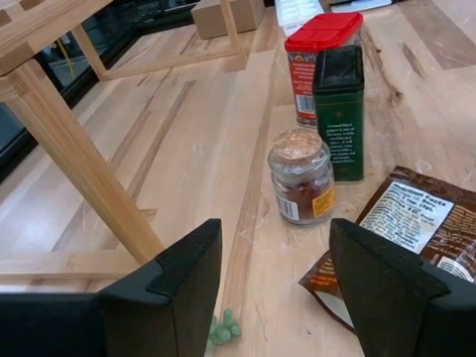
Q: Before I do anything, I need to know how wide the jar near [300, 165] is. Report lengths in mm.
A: about 38 mm
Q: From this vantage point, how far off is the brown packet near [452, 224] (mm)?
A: about 194 mm
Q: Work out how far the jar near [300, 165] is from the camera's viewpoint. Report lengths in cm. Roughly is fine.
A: about 19 cm
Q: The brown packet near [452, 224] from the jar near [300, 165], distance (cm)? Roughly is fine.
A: about 10 cm
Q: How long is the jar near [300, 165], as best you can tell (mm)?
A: about 64 mm
